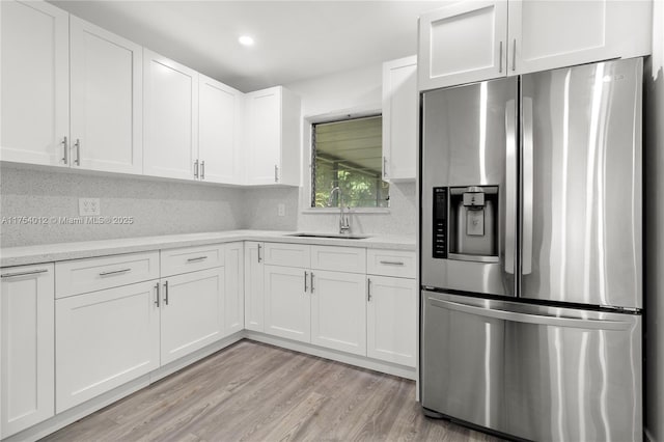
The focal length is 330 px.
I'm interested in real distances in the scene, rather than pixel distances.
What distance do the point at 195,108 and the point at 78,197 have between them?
1103 mm

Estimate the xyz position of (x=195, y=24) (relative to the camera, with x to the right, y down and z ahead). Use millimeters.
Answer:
(-974, -1404, 2373)

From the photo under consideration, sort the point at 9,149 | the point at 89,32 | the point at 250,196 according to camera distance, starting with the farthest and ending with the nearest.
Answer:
the point at 250,196 → the point at 89,32 → the point at 9,149

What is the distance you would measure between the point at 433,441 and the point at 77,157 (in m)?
2.54

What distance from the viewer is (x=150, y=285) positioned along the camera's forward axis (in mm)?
2127

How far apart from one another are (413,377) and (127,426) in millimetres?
1709

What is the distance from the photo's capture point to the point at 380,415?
1.87 meters

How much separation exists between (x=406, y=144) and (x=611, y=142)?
125 cm

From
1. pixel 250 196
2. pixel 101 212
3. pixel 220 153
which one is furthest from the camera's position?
pixel 250 196

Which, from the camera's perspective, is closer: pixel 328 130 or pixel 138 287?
pixel 138 287

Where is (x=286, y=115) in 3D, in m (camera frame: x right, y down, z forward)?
(-0.43, -1.00, 3.17)

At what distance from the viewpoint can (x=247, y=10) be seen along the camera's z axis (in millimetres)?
2213

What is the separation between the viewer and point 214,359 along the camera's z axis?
2.57 m

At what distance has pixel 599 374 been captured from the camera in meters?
1.46

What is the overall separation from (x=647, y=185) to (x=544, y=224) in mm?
507

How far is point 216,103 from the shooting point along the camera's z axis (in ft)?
9.83

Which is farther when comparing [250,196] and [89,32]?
[250,196]

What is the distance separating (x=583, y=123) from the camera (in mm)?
1466

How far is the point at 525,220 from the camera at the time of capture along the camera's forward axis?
1.57 metres

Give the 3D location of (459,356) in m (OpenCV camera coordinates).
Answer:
(0.67, 0.71, 1.74)

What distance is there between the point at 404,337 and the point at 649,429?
1.21m

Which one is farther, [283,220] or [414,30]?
[283,220]

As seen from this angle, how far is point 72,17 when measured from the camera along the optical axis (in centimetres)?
194
